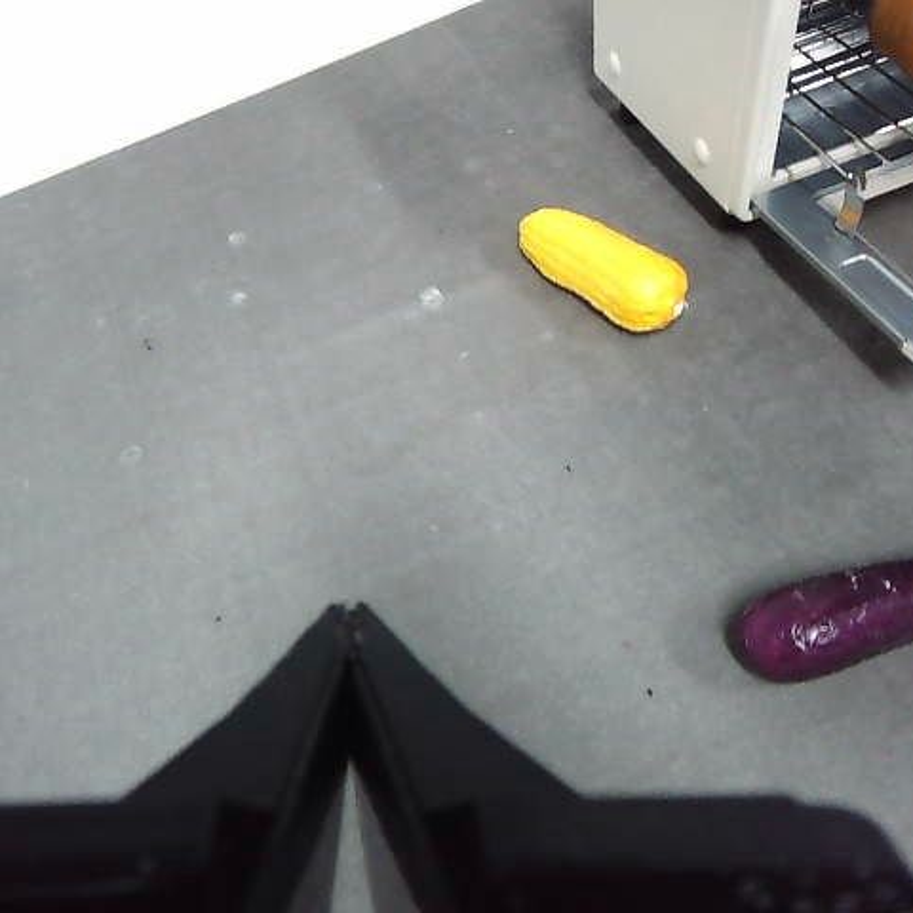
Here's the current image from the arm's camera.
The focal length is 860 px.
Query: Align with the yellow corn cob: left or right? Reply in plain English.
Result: To reach the yellow corn cob, the hand has to go right.
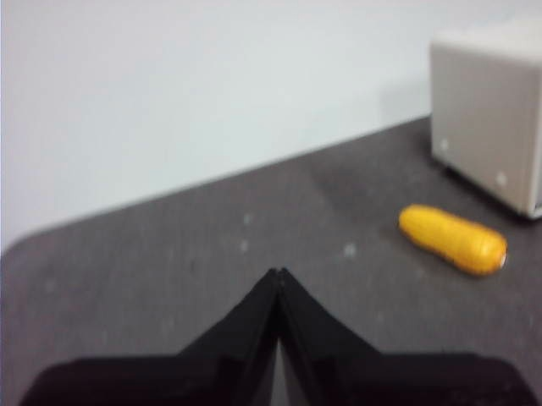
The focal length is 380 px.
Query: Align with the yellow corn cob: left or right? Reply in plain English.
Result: To reach the yellow corn cob, the hand has to go right.
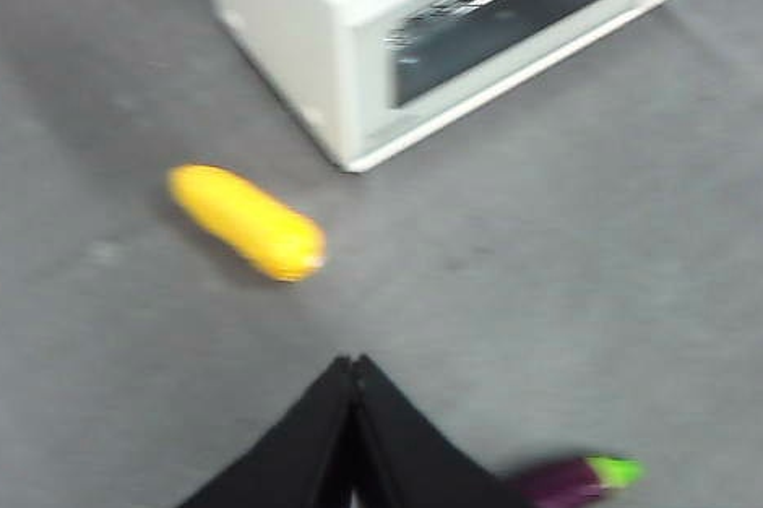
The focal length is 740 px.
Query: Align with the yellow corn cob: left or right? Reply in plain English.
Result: To reach the yellow corn cob, the hand has to go left.
